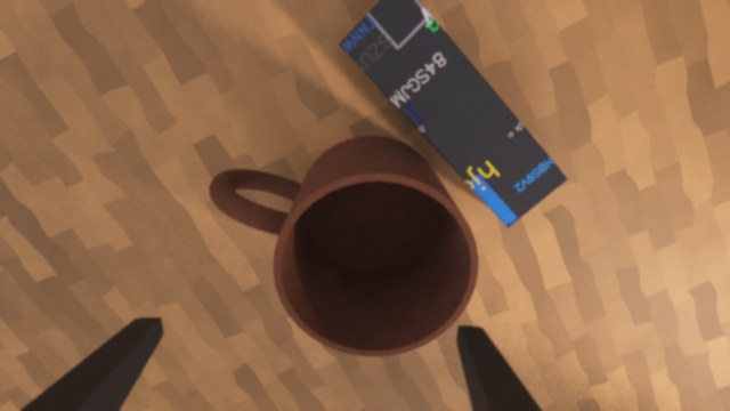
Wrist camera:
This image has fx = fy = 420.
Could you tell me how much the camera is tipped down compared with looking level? approximately 70°
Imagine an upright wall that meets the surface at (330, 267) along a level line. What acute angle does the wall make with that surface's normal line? approximately 90°
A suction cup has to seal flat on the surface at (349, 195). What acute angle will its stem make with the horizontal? approximately 90°
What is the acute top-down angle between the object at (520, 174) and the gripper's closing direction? approximately 44°
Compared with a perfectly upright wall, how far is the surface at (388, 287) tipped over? approximately 0°
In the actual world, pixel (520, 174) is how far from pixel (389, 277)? approximately 4 inches
